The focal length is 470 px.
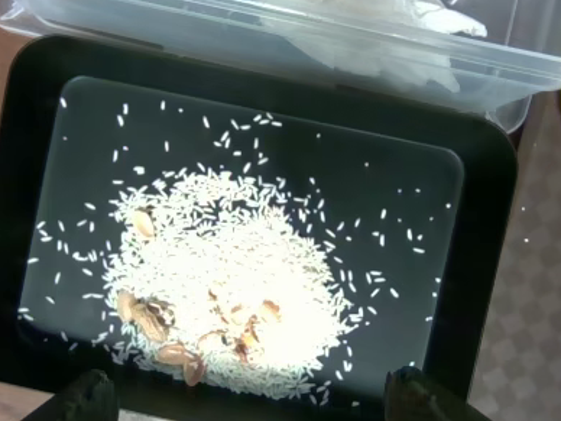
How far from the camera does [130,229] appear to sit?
27.7 cm

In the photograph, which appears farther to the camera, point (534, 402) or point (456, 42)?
point (534, 402)

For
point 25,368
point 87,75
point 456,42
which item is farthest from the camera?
point 87,75

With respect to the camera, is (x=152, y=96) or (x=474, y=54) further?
(x=152, y=96)

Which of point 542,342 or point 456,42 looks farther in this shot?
point 542,342

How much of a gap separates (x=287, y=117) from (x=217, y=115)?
4.1 centimetres

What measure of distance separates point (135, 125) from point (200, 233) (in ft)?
0.250

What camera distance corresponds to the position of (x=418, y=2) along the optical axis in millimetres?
264

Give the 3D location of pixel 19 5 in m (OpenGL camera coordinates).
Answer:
(-0.143, 0.113, -0.250)

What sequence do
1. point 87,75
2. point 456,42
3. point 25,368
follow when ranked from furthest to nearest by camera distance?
point 87,75 → point 25,368 → point 456,42

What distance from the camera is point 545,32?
0.927 feet

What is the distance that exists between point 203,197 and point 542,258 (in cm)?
20.6

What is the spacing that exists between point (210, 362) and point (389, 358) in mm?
108

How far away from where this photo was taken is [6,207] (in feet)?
0.836

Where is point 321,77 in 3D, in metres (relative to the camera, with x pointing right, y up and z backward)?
(0.023, 0.075, -0.270)

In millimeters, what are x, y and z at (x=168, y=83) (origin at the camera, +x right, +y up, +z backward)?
(-66, 75, -274)

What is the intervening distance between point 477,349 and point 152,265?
0.615 feet

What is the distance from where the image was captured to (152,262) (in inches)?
10.89

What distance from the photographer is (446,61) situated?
20.9cm

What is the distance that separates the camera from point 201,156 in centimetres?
28.0

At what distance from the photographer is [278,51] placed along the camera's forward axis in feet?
0.804

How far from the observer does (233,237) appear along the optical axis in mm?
279

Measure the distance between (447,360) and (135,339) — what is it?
18.3cm
